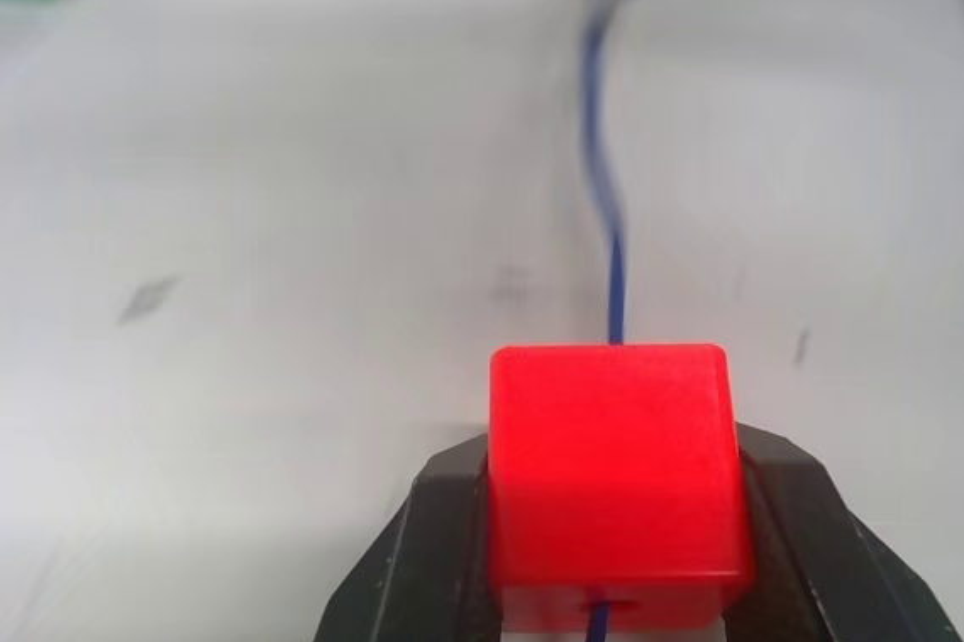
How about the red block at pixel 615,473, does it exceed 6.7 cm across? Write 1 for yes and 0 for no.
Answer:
0
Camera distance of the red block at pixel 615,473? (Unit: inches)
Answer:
The red block at pixel 615,473 appears at a camera distance of 3.0 in.
